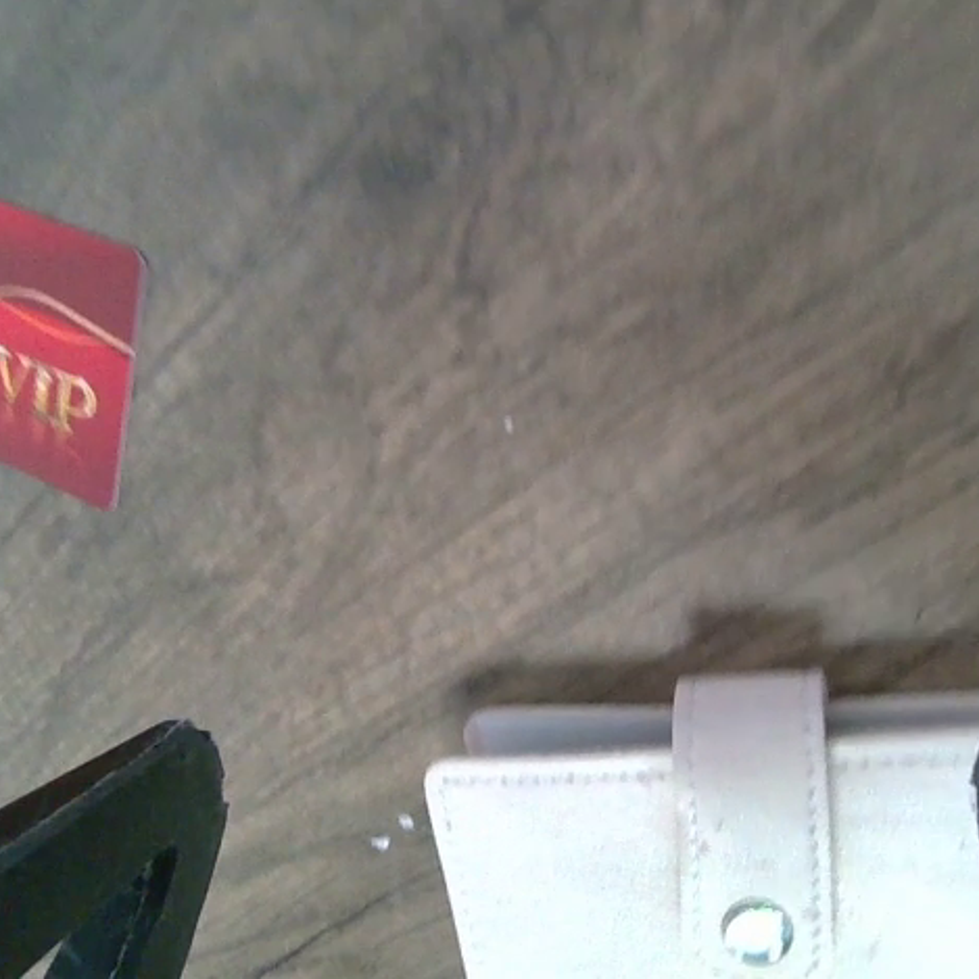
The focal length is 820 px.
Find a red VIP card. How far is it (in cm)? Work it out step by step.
Position in the image: (30, 299)
Edges: (5, 462), (34, 214)
Apparent size = sqrt((34 - 5)^2 + (462 - 214)^2) = 250 px
Real size: about 5.4 cm
Depth = focal length * real size / apparent size = 820 * 5.4 / 250 = 17.7 cm
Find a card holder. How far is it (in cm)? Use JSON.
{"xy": [748, 831], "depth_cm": 11.4}
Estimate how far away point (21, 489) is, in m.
0.176
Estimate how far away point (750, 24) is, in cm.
11.2
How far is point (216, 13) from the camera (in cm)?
13.9
